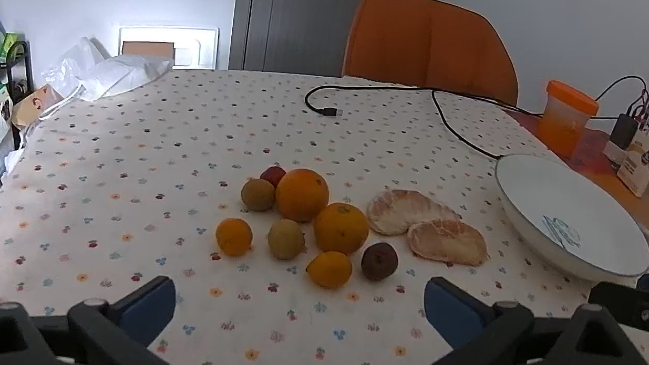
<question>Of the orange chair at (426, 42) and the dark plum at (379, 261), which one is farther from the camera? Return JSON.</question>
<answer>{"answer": "orange chair"}</answer>
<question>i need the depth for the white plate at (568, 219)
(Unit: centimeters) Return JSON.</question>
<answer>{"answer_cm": 37.5}</answer>
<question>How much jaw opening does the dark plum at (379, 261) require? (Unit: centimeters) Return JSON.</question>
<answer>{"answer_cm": 2.7}</answer>
